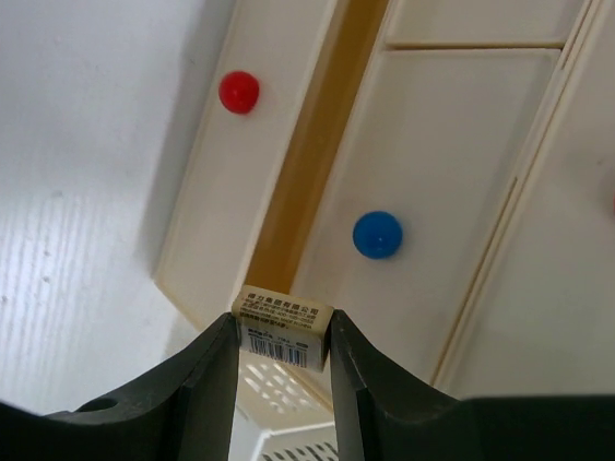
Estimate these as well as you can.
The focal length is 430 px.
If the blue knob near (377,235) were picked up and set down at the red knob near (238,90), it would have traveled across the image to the left.
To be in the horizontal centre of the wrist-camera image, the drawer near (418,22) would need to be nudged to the left.
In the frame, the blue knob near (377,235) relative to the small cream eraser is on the right.
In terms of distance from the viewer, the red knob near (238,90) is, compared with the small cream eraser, farther.
